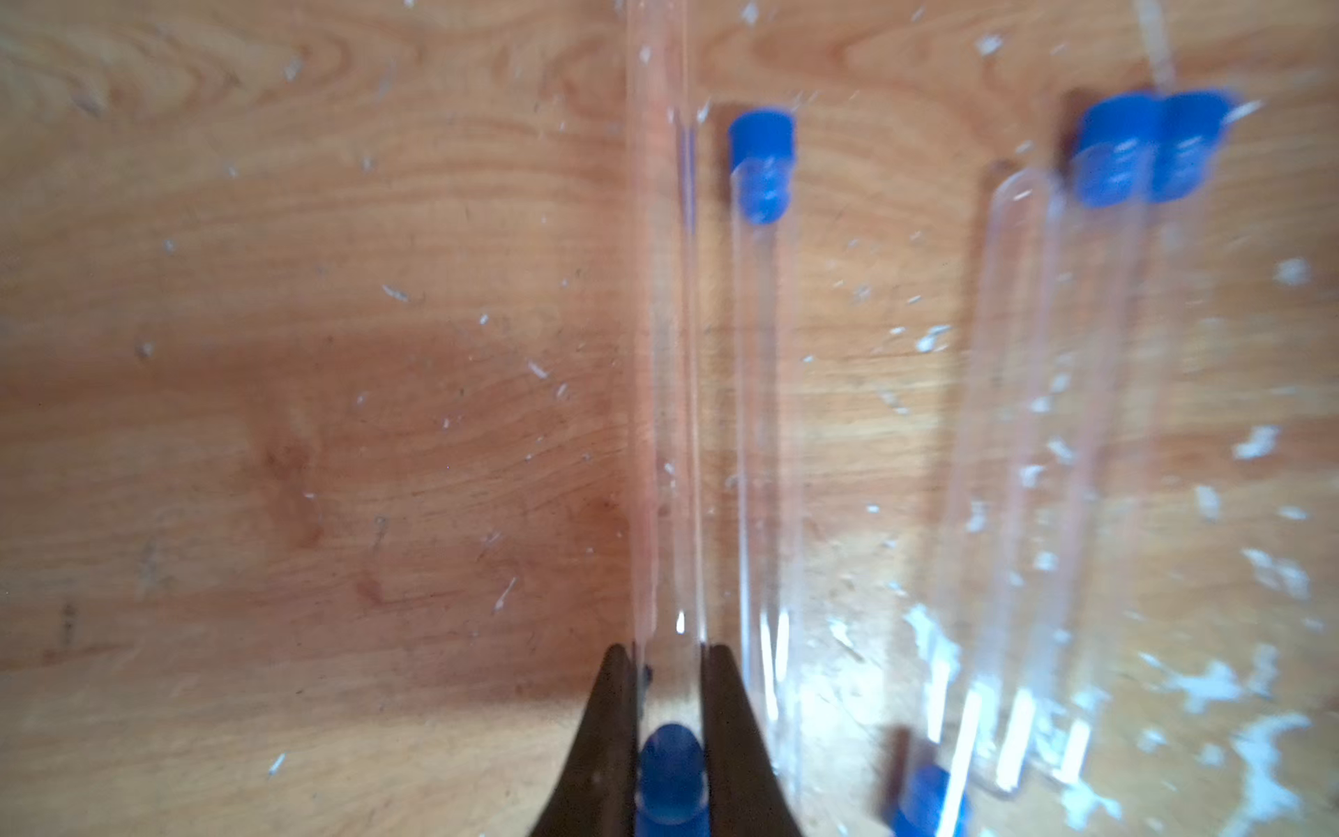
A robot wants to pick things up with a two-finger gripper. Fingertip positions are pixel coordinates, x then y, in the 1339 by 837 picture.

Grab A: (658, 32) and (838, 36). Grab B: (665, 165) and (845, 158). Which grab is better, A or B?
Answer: B

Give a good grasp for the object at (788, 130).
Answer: [[683, 179], [830, 176]]

